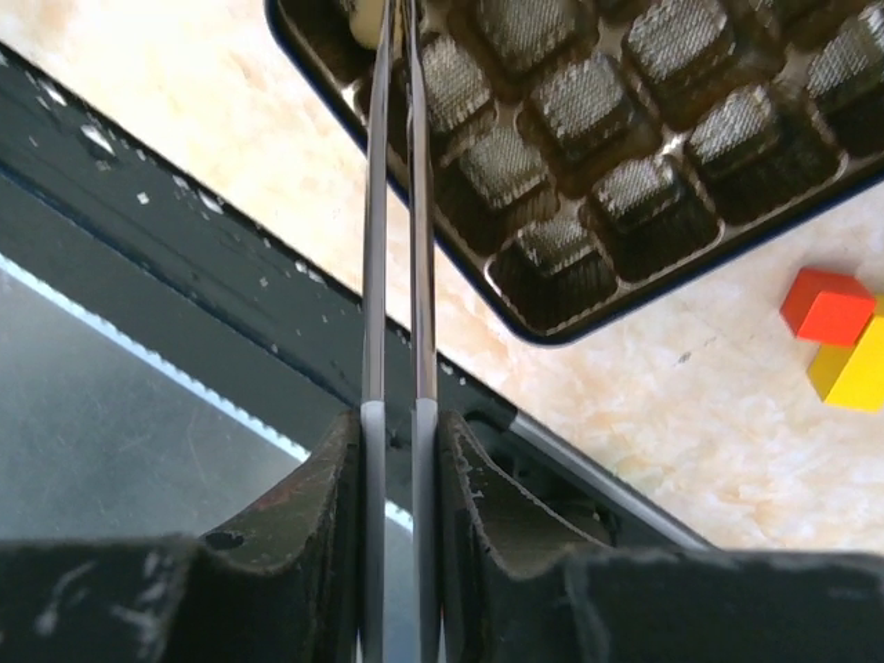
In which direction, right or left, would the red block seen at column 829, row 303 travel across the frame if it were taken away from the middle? Right.
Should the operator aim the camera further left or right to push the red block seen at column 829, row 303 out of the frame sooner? Left.
